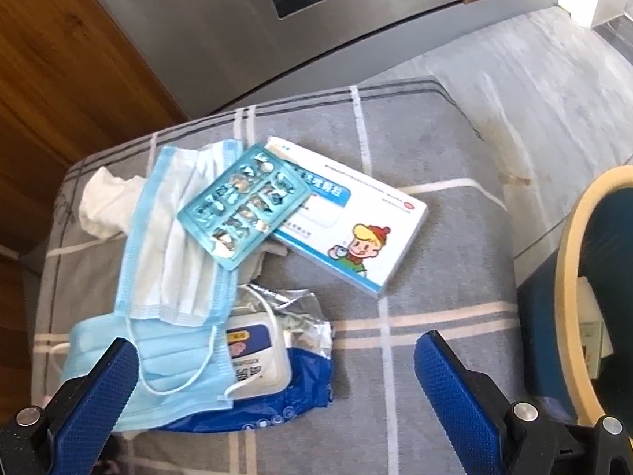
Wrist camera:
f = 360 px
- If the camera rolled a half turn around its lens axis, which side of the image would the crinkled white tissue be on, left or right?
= right
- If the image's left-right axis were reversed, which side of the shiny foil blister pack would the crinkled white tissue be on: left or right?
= right
